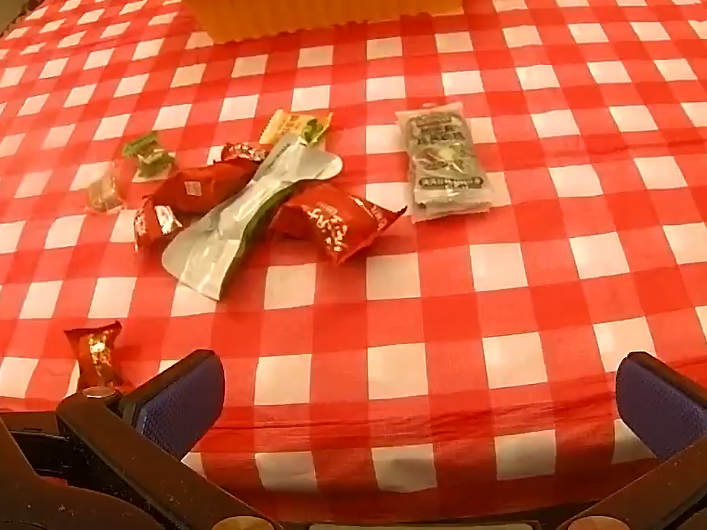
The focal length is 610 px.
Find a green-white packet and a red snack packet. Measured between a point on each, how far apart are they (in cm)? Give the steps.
Green-white packet: pixel (202, 259), depth ≈ 32.3 cm
Red snack packet: pixel (324, 215), depth ≈ 31.3 cm
Difference in the image plane ≈ 7.6 cm
Depth difference = 32.3 - 31.3 = 1.0 cm
Distance = √(difference in the image plane² + depth difference²) = √(7.6² + 1.0²) = 7.7 cm
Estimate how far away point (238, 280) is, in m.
0.324
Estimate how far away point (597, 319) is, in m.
0.291
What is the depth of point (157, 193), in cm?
34.2
